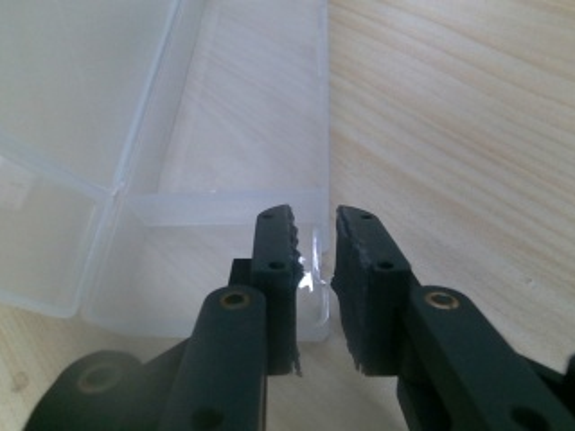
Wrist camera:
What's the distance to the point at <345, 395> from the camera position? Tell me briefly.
From the viewpoint of this photo, the point at <345, 395> is 11.1 cm away.
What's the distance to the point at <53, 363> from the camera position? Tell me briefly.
From the viewpoint of this photo, the point at <53, 363> is 12.6 cm away.
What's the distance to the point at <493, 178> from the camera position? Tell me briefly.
From the viewpoint of this photo, the point at <493, 178> is 13.9 cm away.
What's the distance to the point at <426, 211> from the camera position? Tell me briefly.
From the viewpoint of this photo, the point at <426, 211> is 13.6 cm away.
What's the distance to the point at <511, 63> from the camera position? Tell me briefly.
From the viewpoint of this photo, the point at <511, 63> is 16.5 cm away.
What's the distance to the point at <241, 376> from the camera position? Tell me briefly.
From the viewpoint of this photo, the point at <241, 376> is 5.3 cm away.
